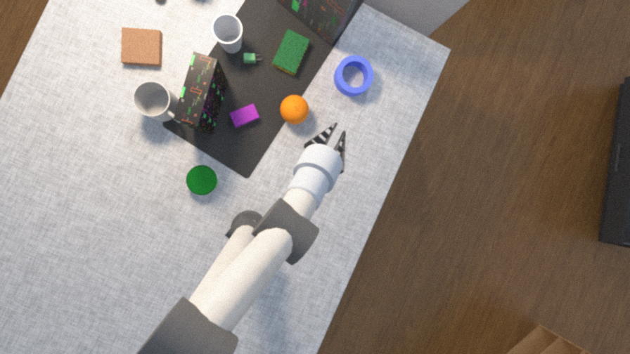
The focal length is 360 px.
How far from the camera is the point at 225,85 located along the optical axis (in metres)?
1.006

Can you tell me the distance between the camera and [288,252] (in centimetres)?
54.2

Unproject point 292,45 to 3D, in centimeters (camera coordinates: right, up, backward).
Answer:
(-6.6, 37.9, -102.9)

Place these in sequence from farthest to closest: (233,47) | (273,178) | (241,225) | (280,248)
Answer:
(273,178)
(233,47)
(241,225)
(280,248)

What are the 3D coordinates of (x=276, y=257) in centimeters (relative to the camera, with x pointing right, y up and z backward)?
(-5.5, -11.5, -51.3)

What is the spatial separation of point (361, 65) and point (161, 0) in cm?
58.7

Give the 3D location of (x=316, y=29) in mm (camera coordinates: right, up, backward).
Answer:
(5, 425, -1033)

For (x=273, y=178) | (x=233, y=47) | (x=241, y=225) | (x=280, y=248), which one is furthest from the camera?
(x=273, y=178)

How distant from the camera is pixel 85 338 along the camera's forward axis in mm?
998

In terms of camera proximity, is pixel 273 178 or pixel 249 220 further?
pixel 273 178

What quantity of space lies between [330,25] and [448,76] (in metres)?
1.058

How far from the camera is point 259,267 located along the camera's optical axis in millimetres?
485

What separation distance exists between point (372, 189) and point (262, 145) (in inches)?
14.07

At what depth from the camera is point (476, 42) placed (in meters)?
1.815

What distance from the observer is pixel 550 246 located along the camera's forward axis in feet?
6.177

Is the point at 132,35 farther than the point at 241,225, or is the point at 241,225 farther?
the point at 132,35

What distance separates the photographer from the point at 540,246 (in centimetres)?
187.5

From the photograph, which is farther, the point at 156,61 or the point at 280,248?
the point at 156,61

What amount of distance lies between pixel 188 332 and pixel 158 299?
0.735 metres

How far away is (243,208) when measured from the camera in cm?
104.7

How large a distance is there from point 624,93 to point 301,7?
176.1cm

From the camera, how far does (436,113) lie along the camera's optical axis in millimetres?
1794

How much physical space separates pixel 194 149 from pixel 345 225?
49.7 centimetres
